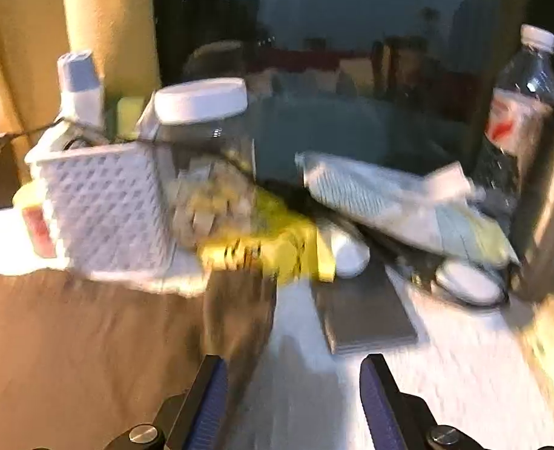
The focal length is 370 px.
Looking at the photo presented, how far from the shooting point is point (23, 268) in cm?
29.4

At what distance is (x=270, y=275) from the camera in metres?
0.260

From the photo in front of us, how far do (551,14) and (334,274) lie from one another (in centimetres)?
66.4

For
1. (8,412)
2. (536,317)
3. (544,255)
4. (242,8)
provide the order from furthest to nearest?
(242,8) > (544,255) > (536,317) > (8,412)

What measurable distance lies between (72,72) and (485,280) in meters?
0.360

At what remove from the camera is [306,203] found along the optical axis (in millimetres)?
295

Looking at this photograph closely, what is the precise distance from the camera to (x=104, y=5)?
230 millimetres

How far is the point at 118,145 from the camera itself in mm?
230

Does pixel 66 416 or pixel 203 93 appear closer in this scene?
pixel 66 416

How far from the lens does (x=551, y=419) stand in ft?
0.582

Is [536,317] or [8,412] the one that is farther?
[536,317]

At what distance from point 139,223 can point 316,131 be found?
35.3 centimetres

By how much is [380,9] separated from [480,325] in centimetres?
44.9

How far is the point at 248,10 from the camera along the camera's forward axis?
1.392 ft

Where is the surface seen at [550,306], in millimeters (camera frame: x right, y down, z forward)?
(192, 52, 207)

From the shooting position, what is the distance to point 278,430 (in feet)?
0.613

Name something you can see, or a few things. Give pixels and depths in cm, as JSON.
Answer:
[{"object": "jar", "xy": [207, 142], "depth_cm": 23.9}, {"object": "white basket", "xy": [105, 215], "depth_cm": 25.5}]

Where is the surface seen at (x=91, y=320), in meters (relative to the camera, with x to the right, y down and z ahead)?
(-0.133, 0.065, 0.239)
